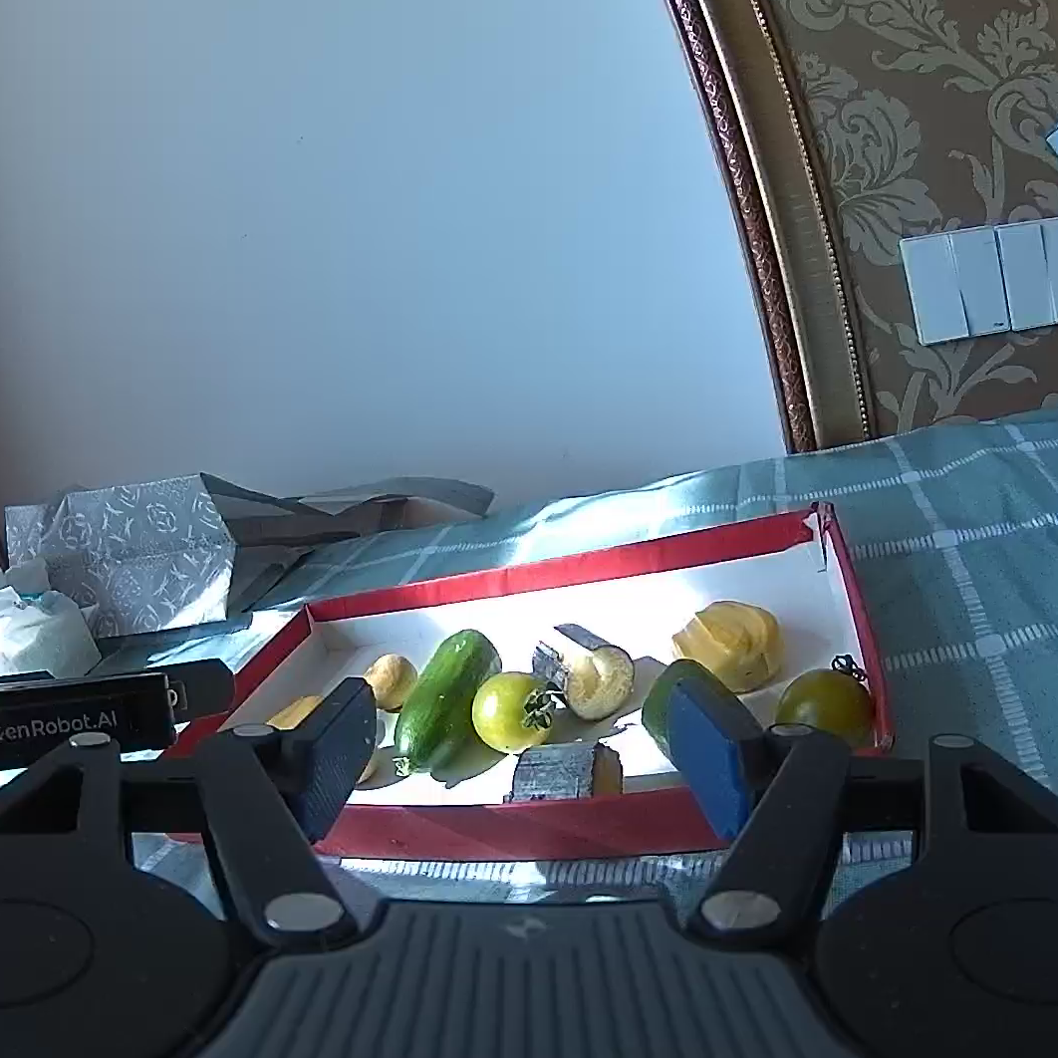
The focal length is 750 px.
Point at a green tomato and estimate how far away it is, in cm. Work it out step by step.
Location: (510, 712)
Edges: (506, 753), (519, 672)
Span in the image = sqrt((519 - 506)^2 + (753 - 672)^2) = 82 px
True span ≈ 3.4 cm
Depth = focal length * true span / span in the image = 750 * 3.4 / 82 = 31.1 cm
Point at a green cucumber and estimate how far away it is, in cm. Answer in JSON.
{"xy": [432, 725], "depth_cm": 30.9}
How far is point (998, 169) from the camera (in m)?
0.47
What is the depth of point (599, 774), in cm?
23.2
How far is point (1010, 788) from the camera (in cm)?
6.8
